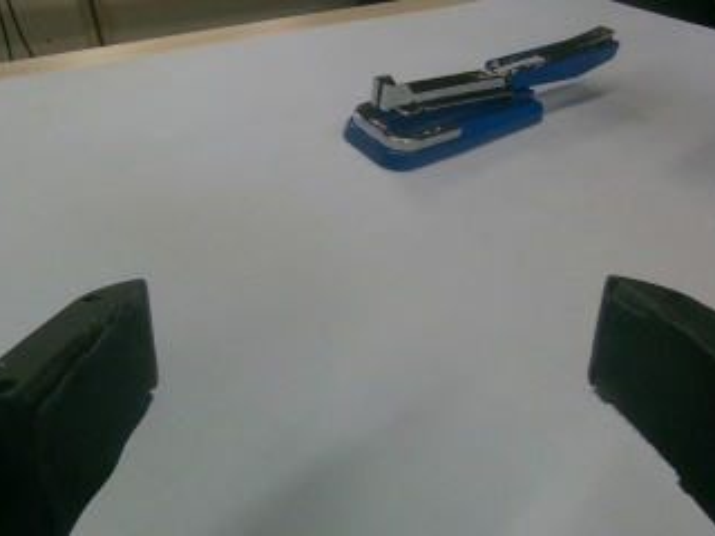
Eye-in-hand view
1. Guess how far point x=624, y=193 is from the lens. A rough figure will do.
That's 0.28 m.
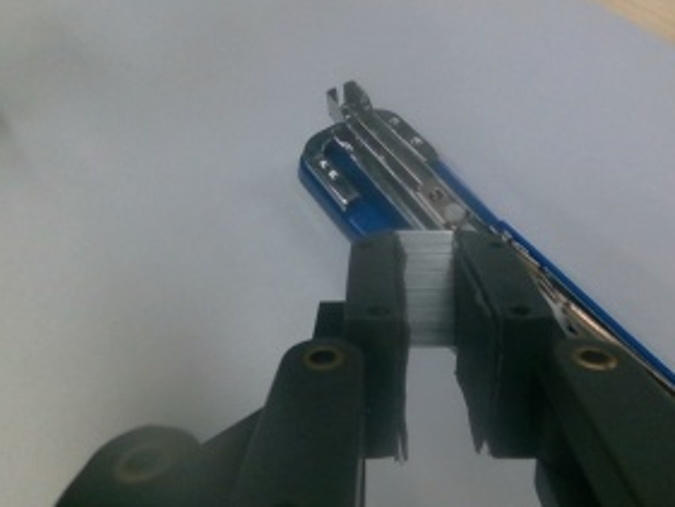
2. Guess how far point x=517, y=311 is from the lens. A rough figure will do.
That's 0.07 m.
